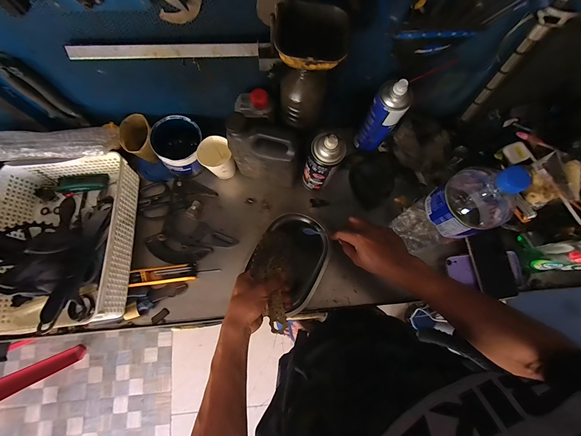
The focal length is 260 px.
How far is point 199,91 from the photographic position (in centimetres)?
50.8

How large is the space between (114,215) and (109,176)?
0.150 metres

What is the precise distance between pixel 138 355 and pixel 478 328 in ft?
4.736

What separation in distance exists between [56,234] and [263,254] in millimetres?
412

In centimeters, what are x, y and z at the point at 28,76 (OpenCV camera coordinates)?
(-42.3, -22.8, 42.7)

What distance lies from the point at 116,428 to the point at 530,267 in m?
1.682

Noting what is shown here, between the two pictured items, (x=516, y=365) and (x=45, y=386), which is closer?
(x=516, y=365)

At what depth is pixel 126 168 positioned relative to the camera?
55.3 cm

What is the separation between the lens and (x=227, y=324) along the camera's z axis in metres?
0.418

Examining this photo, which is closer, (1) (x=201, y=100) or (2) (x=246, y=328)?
(2) (x=246, y=328)

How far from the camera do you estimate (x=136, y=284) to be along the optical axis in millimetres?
537

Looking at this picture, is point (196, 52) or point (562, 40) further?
point (562, 40)

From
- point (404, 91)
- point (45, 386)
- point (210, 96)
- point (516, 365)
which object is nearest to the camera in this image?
point (516, 365)

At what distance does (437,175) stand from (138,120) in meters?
0.676

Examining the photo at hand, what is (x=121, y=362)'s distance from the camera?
1281 millimetres

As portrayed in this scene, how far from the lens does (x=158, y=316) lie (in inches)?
21.35

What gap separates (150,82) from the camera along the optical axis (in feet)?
1.544

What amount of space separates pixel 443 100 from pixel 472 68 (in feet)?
0.271

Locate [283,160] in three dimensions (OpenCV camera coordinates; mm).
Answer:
(-13, -104, 479)

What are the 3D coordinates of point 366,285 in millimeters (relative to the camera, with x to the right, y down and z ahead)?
(162, 144, 564)

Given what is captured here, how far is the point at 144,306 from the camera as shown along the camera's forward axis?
532 millimetres

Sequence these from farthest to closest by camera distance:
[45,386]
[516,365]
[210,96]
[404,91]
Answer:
1. [45,386]
2. [210,96]
3. [404,91]
4. [516,365]

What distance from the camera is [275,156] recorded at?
0.477 metres
